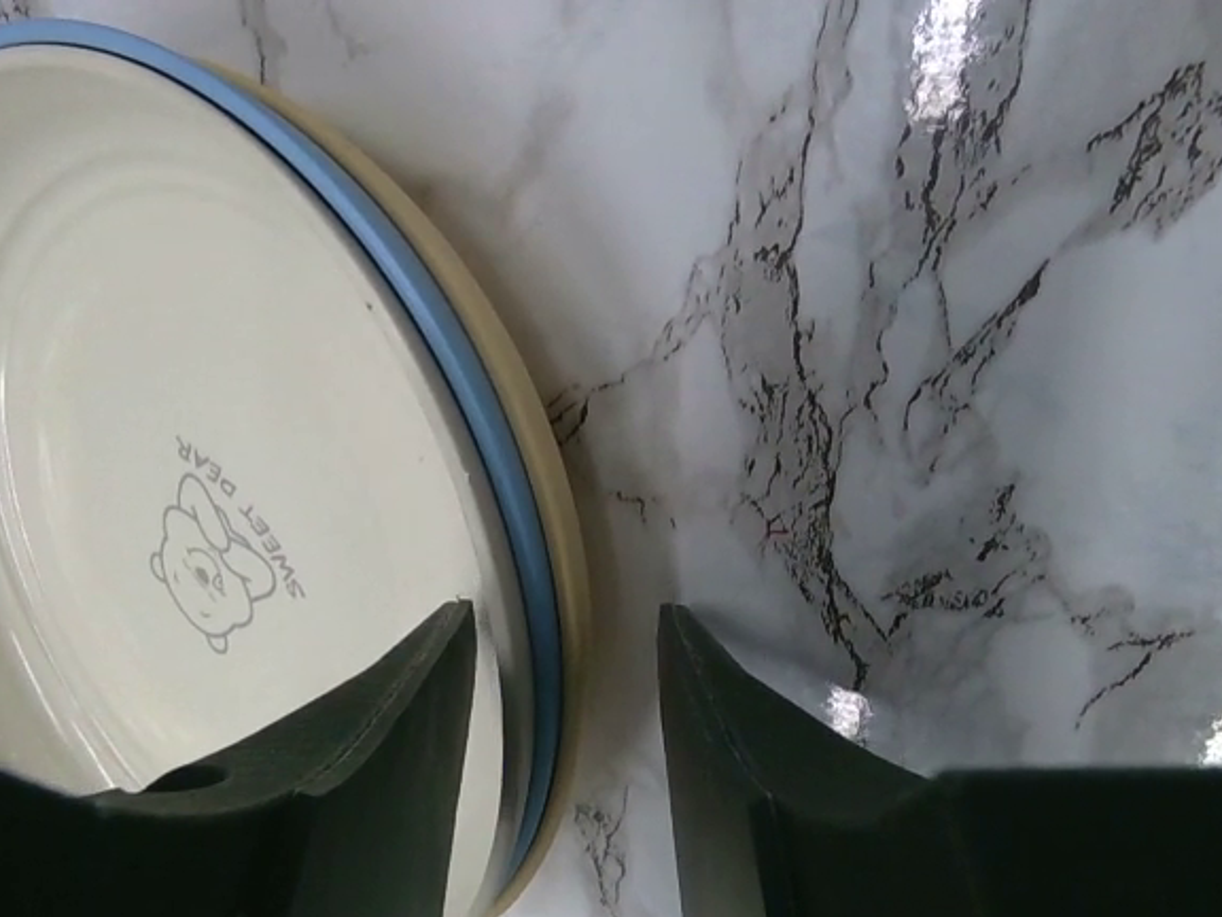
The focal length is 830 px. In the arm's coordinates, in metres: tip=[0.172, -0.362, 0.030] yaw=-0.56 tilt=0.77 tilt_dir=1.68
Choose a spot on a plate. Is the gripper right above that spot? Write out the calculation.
Plate: at (206, 487)
Where the gripper would land: (566, 624)
Error right in the image: about -0.101 m
Error up in the image: about 0.012 m
Image right, in the arm's axes = (cos(yaw), sin(yaw)) = (cos(-0.56), sin(-0.56)) = (0.847, -0.531)
Image up, in the arm's axes = (-sin(yaw), cos(yaw)) = (0.531, 0.847)
Move = error right * image right + error up * image up = -0.101 * (0.847, -0.531) + 0.012 * (0.531, 0.847) = (-0.079, 0.064) m
New position = tip + move = (0.172, -0.362) + (-0.079, 0.064) = (0.093, -0.298) m
Distance to move = sqrt((-0.079)^2 + 0.064^2) = 0.102 m
Lined up (within 0.02 m)? 0.102 >= 0.02, so no
